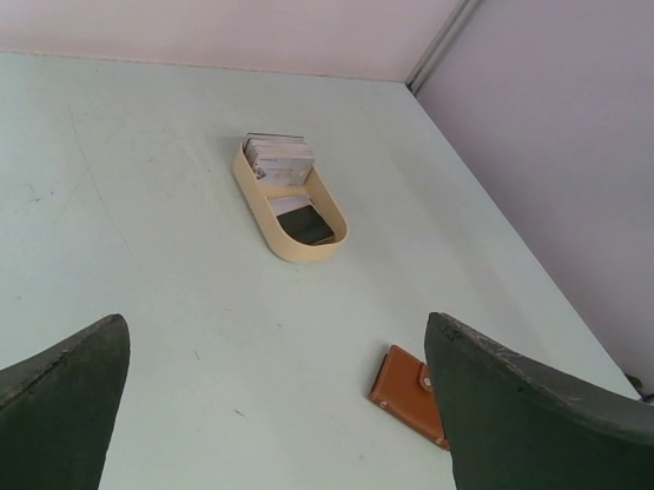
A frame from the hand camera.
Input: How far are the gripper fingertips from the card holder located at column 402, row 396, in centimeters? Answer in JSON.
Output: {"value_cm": 44.5}
